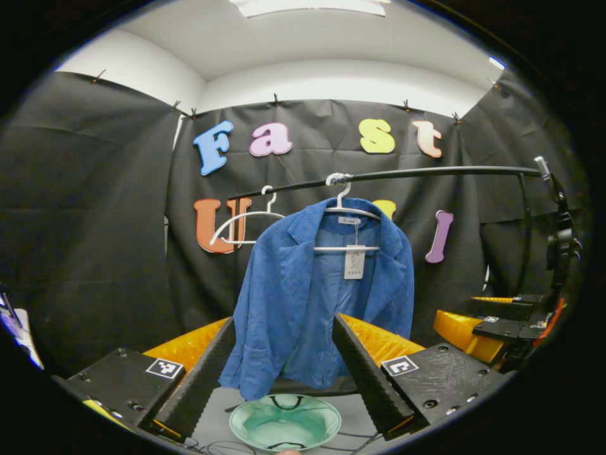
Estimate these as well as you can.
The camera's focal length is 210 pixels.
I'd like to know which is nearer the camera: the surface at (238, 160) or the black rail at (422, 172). the black rail at (422, 172)
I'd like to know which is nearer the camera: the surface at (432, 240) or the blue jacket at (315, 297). the blue jacket at (315, 297)
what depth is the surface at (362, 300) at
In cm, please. roughly 43.6 cm
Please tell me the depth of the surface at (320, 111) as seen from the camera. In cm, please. roughly 90.1 cm
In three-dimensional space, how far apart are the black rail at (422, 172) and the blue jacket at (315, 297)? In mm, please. roughly 376 mm
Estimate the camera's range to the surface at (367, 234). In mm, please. roughly 439 mm
